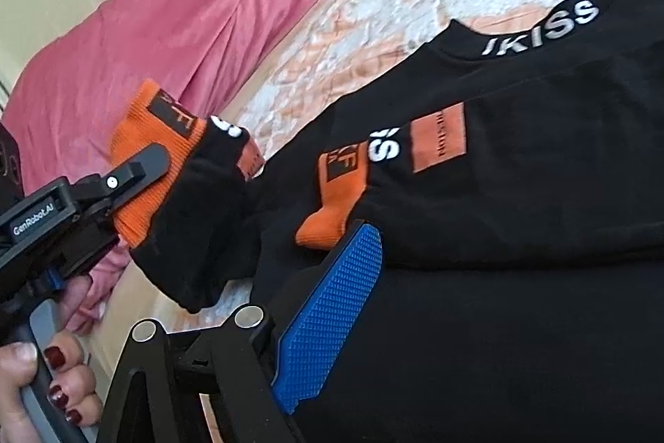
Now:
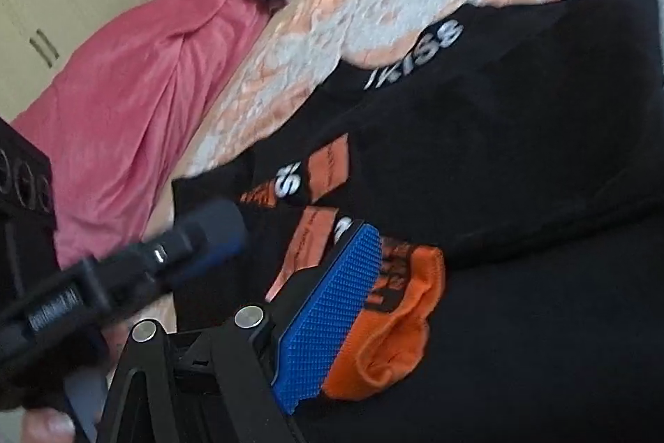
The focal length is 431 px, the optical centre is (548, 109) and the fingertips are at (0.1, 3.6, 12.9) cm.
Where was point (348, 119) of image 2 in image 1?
[463, 86]
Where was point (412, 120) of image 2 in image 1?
[549, 97]
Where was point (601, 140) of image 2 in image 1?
out of view
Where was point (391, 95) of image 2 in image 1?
[517, 67]
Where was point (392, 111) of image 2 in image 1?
[522, 84]
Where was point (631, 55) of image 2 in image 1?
out of view
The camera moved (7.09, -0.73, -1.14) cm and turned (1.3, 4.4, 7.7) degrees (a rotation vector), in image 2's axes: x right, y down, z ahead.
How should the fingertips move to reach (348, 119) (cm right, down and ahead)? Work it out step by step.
Same point in image 1: (463, 86)
Lens distortion: too large to triangulate
Estimated depth ≈ 31.3 cm
Right of the camera ≈ -15.8 cm
Down from the camera ≈ 0.7 cm
Offset = (right, down, depth) − fingertips = (-15.8, 0.7, 31.3) − (0.1, 3.6, 12.9) = (-15.9, -2.9, 18.4) cm
Would closing now pinch that exact spot? no
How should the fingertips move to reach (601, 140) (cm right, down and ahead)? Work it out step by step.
Same point in image 1: out of view, so can't triangulate
Estimated depth ≈ 20.5 cm
Right of the camera = (x − centre x) × depth / focal length = (601 − 548) × 20.5 / 431 = 2.5 cm
Down from the camera = (y − centre y) × depth / focal length = (140 − 109) × 20.5 / 431 = 1.5 cm
Offset = (right, down, depth) − fingertips = (2.5, 1.5, 20.5) − (0.1, 3.6, 12.9) = (2.4, -2.1, 7.6) cm
Would closing now pinch that exact spot? no
